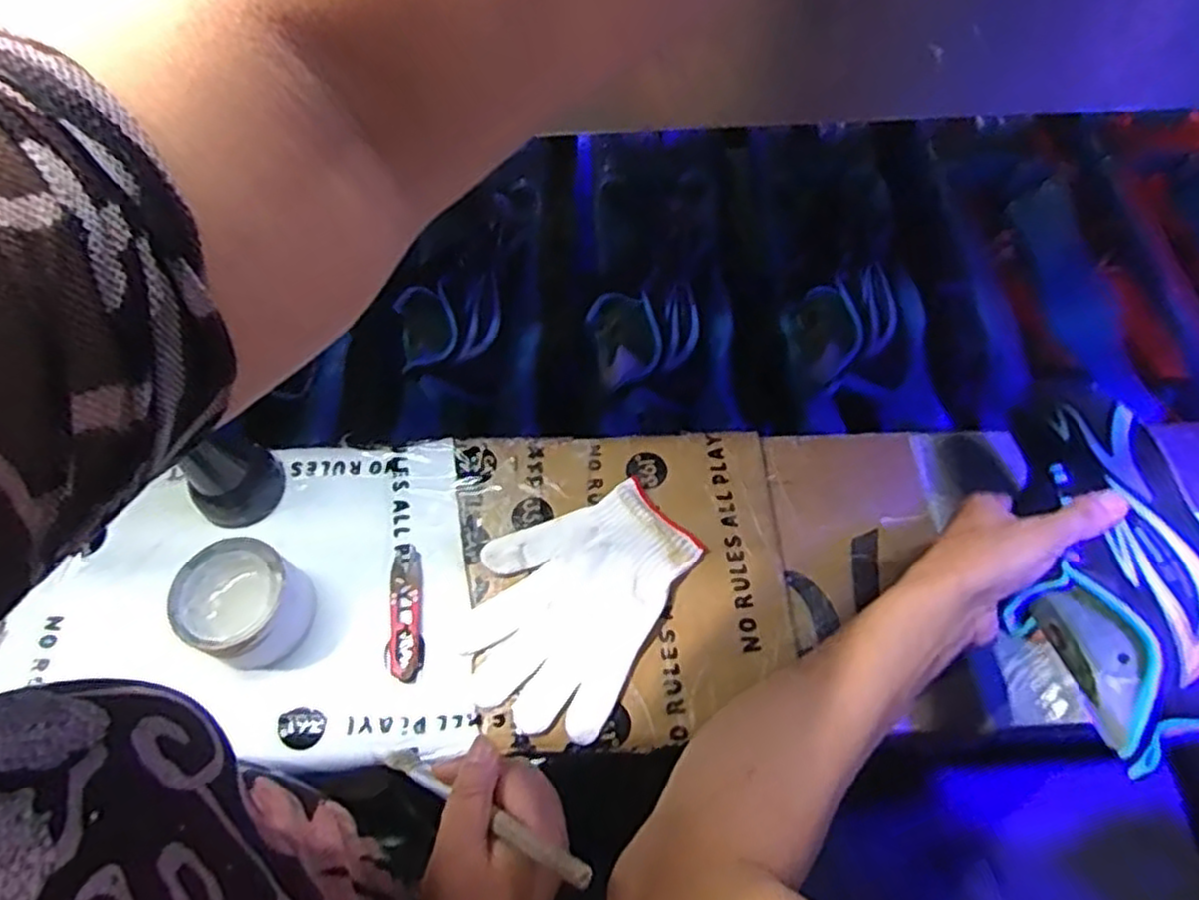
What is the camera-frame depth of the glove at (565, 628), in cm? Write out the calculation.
Opposite edges: (629, 477), (498, 704)
Actual size across the view ≈ 19.8 cm
Size in the image = √((629 − 498)² + (704 − 477)²) = 262 px
Focal length ≈ 740 px
Distance = focal length × actual size ÷ size in the image = 740 × 19.8 ÷ 262 = 55.9 cm
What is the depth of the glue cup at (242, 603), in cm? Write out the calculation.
Opposite edges: (167, 602), (316, 602)
Actual size across the view ≈ 11.0 cm
Size in the image = 316 − 167 = 149 px
Distance = focal length × actual size ÷ size in the image = 740 × 11.0 ÷ 149 = 54.6 cm
